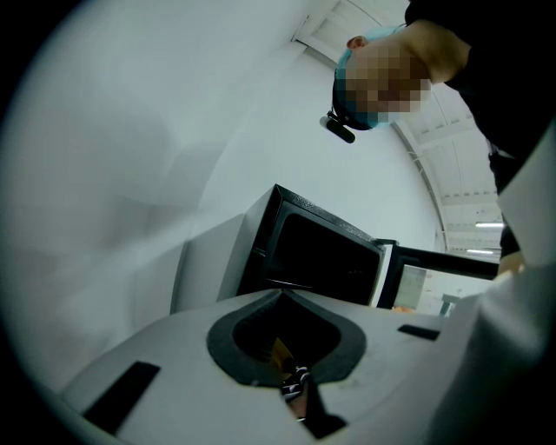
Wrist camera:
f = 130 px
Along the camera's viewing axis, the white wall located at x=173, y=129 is 35.0 centimetres out.
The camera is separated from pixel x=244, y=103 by 50.8 centimetres.
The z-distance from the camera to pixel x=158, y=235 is 35.6 centimetres.
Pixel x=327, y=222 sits 26.3 centimetres from the camera.
